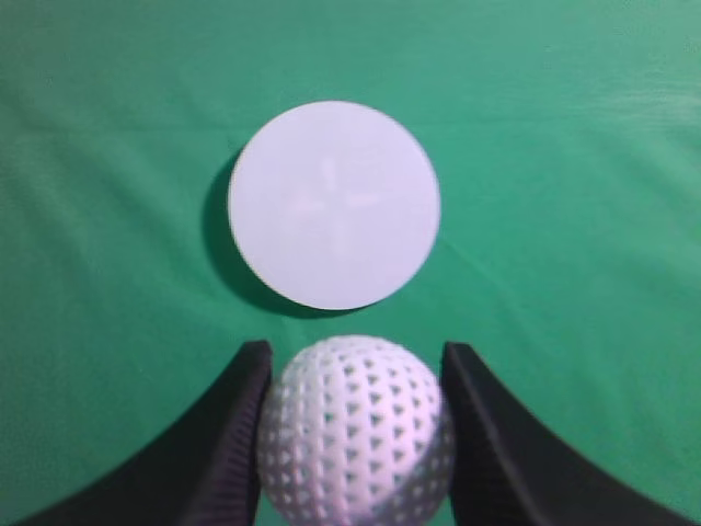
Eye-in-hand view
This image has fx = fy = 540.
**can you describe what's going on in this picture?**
a flat, round white disc sits on a green surface that looks like cloth. at the bottom, a pale, rounded object with a bumpy or dimpled texture sits between two dark gripper fingers.

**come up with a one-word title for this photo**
circles

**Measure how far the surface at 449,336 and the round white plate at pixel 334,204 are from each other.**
approx. 0.099 meters

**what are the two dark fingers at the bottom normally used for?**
grabbing and holding things

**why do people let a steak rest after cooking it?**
so it keeps its juices

